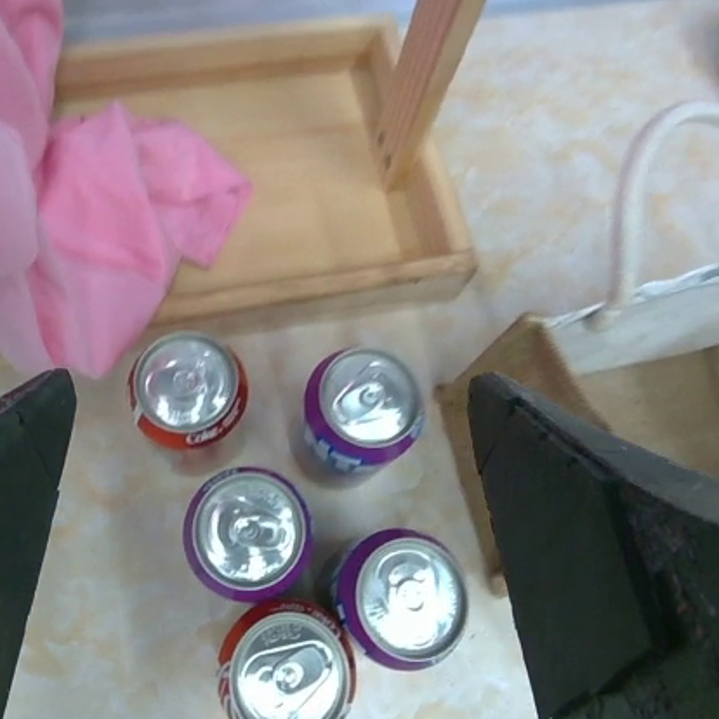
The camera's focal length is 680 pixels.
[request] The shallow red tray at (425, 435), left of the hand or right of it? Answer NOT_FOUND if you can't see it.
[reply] NOT_FOUND
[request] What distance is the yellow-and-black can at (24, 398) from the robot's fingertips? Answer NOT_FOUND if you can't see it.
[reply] NOT_FOUND
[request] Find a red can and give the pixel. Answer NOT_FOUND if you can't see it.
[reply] (186, 389)
